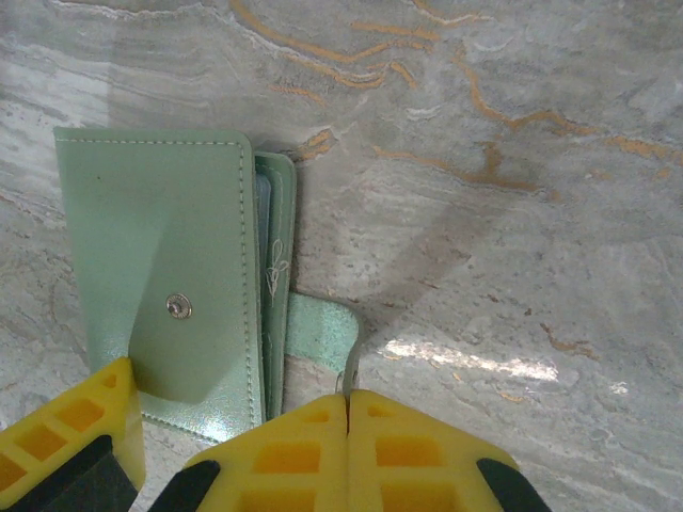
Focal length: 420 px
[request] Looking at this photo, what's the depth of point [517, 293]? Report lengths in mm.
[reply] about 110 mm
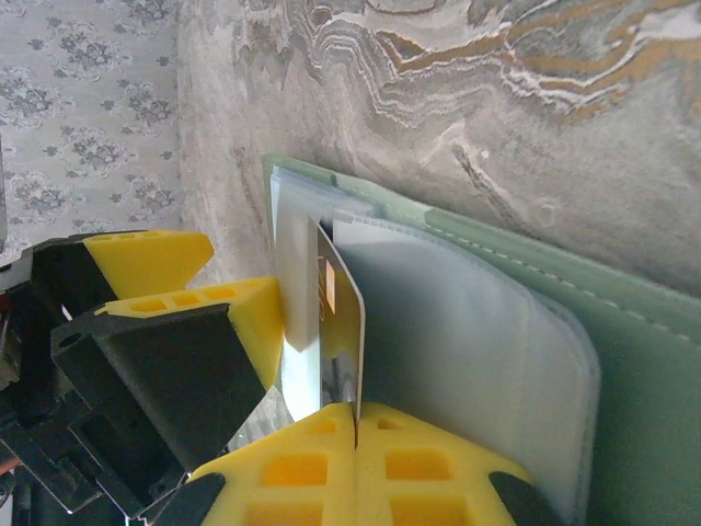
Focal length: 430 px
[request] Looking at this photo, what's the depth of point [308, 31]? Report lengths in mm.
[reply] about 145 mm
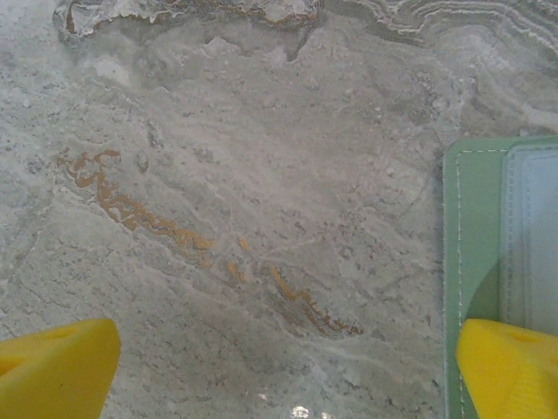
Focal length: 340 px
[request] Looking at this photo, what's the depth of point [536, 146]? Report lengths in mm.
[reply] about 92 mm
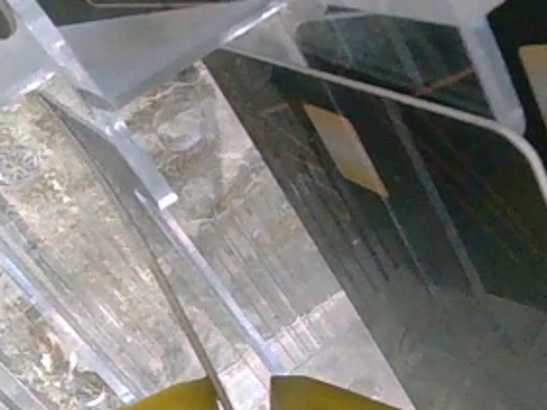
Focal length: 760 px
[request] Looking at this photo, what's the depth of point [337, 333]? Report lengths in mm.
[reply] about 189 mm
